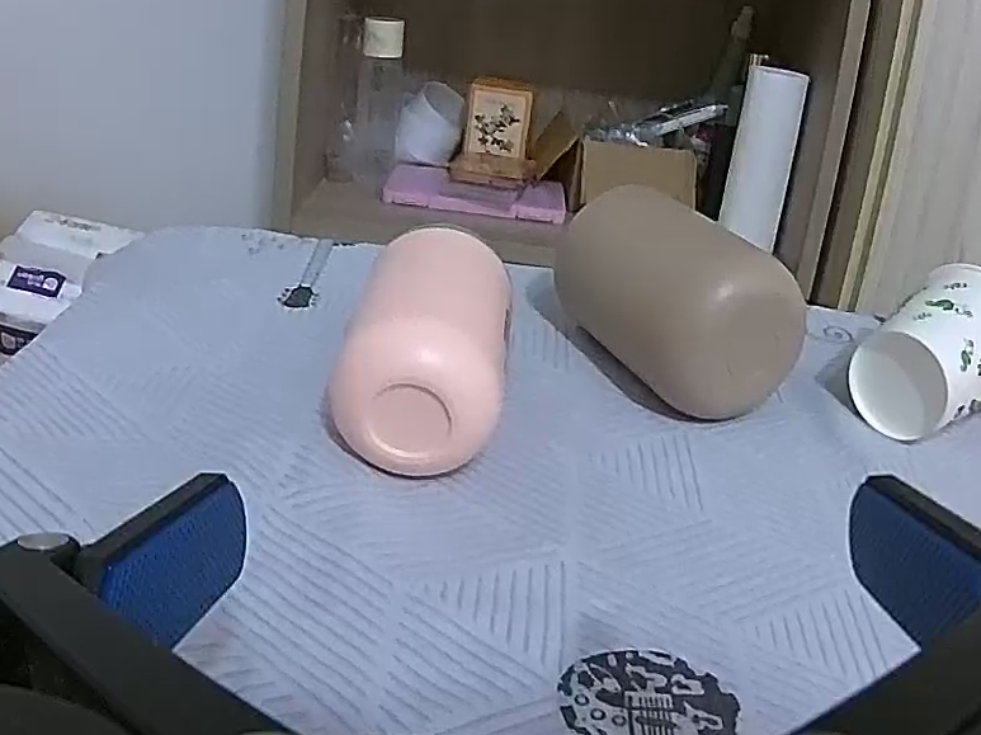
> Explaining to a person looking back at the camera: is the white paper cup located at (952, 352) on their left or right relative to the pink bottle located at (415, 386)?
left
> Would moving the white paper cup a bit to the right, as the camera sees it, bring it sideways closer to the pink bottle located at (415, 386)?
no
